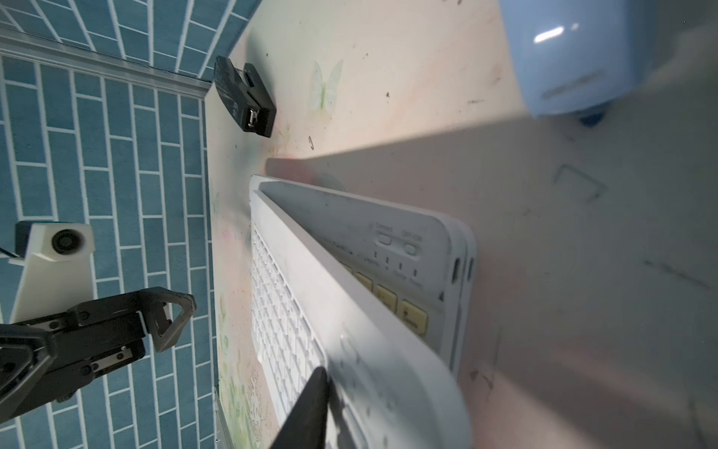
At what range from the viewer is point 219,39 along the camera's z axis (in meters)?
0.402

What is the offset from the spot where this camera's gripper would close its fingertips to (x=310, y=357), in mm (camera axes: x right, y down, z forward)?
(-21, -4, 5)

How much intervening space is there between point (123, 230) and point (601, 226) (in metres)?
0.745

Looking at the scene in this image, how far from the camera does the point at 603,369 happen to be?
0.074m

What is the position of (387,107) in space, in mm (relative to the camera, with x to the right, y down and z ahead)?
(14, -62, 135)

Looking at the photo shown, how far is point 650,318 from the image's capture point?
0.218 ft

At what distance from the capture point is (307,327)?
0.109 m

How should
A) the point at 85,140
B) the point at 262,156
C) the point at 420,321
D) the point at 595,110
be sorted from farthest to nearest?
the point at 85,140 → the point at 262,156 → the point at 420,321 → the point at 595,110

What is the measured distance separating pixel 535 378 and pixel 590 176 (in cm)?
6.5

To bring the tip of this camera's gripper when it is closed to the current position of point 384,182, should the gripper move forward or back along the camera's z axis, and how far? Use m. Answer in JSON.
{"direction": "forward", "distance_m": 0.044}

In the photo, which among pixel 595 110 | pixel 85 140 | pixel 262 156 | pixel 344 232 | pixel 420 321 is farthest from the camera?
pixel 85 140

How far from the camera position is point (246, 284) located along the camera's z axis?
15.00 inches

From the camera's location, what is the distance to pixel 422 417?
50 mm

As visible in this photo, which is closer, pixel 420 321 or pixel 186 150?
pixel 420 321

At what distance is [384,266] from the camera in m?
0.110

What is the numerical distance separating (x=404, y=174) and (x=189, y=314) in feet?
0.783

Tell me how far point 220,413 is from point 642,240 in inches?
33.15

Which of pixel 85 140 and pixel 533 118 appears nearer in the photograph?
pixel 533 118

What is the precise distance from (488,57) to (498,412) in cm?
12.7

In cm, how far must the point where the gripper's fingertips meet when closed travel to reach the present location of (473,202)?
7.6

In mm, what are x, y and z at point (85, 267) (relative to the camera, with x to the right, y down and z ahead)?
(-247, 29, 225)

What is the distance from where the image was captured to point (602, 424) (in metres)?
0.075

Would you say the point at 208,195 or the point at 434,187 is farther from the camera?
the point at 208,195

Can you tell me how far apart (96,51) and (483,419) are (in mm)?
739

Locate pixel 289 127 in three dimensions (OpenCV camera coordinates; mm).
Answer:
(-67, -90, 232)

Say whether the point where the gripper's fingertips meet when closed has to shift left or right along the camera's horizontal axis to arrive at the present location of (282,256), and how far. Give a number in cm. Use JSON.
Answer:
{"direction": "left", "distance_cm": 4.6}

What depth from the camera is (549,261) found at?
3.26 inches
